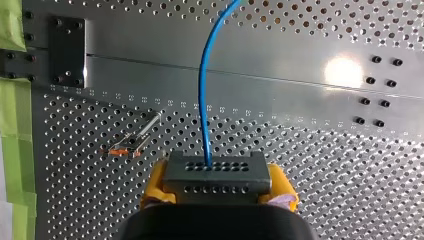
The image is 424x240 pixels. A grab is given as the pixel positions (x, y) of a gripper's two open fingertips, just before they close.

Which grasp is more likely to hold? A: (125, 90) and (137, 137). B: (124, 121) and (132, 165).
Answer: B

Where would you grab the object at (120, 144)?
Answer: [[128, 126], [128, 161]]

